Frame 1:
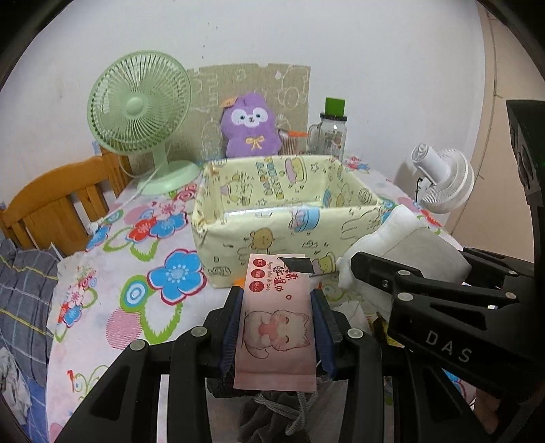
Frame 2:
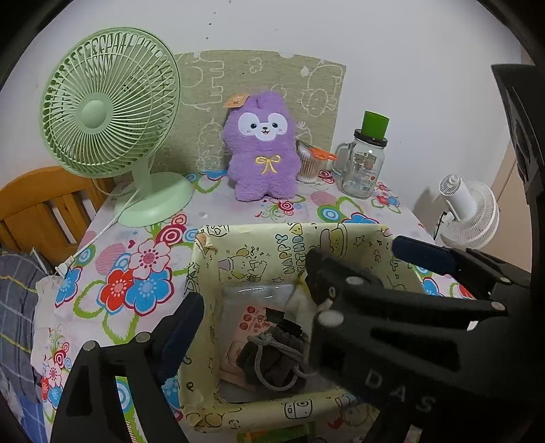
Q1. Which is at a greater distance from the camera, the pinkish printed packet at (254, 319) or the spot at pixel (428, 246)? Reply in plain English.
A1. The pinkish printed packet at (254, 319) sits farther back.

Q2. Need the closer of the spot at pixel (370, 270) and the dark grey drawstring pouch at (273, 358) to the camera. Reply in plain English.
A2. The dark grey drawstring pouch at (273, 358) is closest.

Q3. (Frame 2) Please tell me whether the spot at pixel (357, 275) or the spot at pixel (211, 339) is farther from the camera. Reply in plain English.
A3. I'd go with the spot at pixel (211, 339).

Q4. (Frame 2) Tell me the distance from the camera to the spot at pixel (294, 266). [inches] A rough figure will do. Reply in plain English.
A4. 9in, roughly.

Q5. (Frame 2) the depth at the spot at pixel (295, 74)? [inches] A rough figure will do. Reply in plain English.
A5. About 13in from the camera.

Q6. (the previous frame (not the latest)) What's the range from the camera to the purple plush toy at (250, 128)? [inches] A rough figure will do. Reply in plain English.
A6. Somewhere near 18in.

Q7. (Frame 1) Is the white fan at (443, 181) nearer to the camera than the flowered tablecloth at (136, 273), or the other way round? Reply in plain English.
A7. the flowered tablecloth

